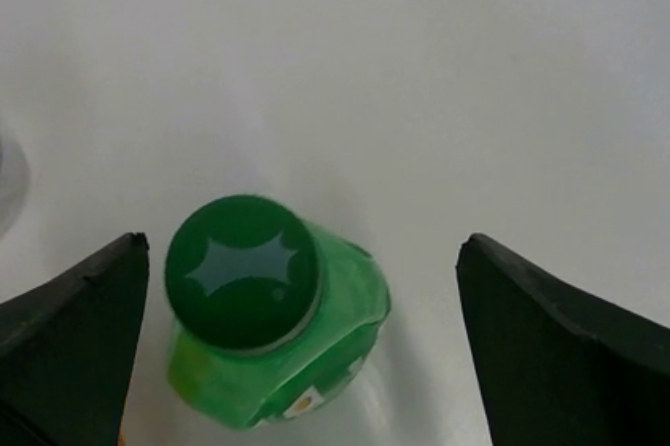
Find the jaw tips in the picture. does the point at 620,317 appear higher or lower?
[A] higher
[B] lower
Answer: [B]
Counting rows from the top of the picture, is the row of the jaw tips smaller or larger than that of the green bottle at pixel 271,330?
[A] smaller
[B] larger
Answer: [A]
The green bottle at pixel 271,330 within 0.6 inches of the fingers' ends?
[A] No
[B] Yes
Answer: [A]
